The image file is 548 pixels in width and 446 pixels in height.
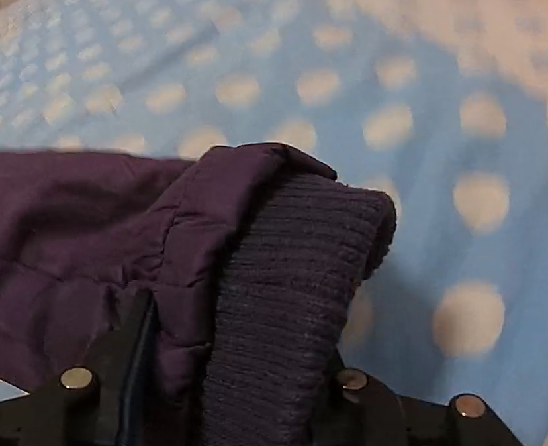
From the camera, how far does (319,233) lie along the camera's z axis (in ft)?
0.301

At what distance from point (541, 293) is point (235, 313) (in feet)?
0.459

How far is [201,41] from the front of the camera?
0.351 m

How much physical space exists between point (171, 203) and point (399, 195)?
12.8cm

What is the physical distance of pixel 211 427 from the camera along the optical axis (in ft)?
0.287

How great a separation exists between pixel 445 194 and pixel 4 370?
0.241m

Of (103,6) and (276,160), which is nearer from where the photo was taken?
(276,160)

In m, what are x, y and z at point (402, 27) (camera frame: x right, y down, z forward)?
(0.110, -0.154, 0.295)

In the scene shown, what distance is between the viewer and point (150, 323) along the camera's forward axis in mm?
93

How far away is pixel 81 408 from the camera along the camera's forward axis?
0.229 ft

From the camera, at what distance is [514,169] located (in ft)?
0.624

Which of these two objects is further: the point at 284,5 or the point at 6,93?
the point at 6,93

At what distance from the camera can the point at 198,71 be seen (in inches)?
12.45

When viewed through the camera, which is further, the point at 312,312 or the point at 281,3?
the point at 281,3

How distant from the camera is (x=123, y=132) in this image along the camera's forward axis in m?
0.286

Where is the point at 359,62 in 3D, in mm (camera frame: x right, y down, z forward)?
(64, -114, 276)

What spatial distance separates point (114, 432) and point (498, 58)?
0.986 ft
